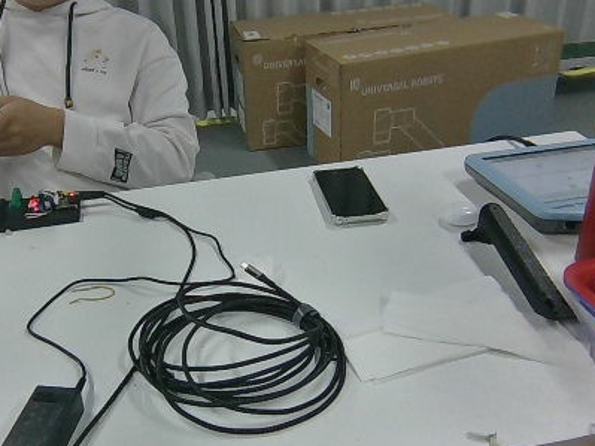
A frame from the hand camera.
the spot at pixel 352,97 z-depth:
255.2 cm
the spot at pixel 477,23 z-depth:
288.7 cm
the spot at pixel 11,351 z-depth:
73.3 cm
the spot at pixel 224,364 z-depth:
70.1 cm
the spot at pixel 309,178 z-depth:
109.1 cm
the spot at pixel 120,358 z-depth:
72.1 cm
